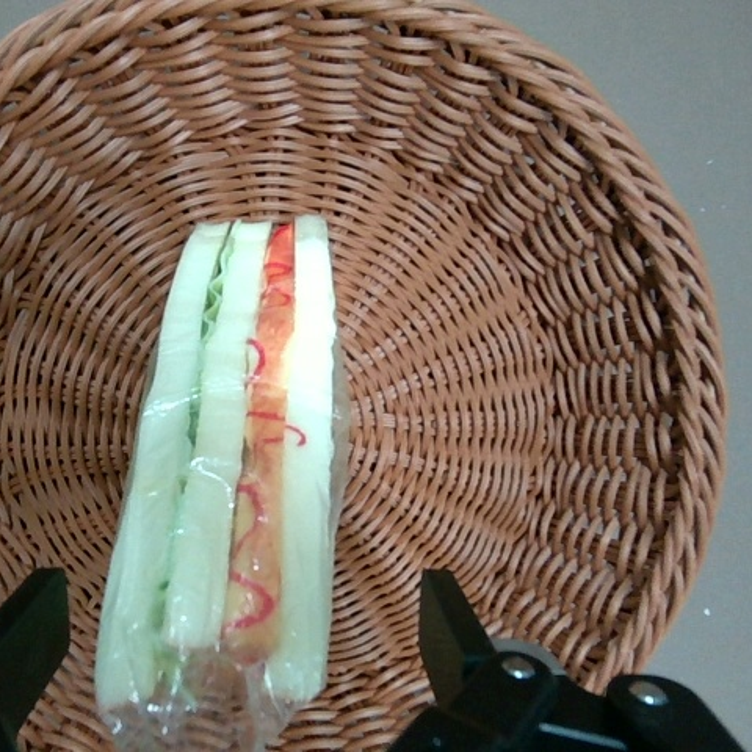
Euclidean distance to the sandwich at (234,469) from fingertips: 3.6 cm
